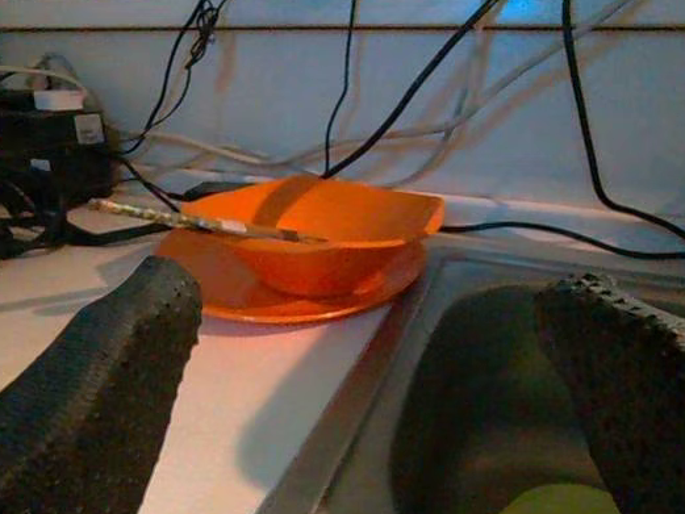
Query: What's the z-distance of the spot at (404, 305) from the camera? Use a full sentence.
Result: Seen from the camera, the spot at (404, 305) lies at a depth of 398 millimetres.
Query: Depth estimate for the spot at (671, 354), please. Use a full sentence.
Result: Relative to the camera, the spot at (671, 354) sits at a depth of 71 millimetres.
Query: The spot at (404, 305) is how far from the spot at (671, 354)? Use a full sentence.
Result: The vector from the spot at (671, 354) to the spot at (404, 305) has a length of 328 millimetres.
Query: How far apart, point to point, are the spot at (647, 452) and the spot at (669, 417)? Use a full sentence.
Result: Going straight from the spot at (647, 452) to the spot at (669, 417) covers 7 millimetres.
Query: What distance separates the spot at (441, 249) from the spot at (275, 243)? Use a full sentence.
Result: As the crow flies, the spot at (441, 249) to the spot at (275, 243) is 213 millimetres.
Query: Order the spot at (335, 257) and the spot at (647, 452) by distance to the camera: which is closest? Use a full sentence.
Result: Weighing the spot at (335, 257) against the spot at (647, 452) for camera distance, the nearer is the spot at (647, 452).
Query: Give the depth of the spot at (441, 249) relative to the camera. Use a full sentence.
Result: Along the camera's viewing axis, the spot at (441, 249) is 504 millimetres out.
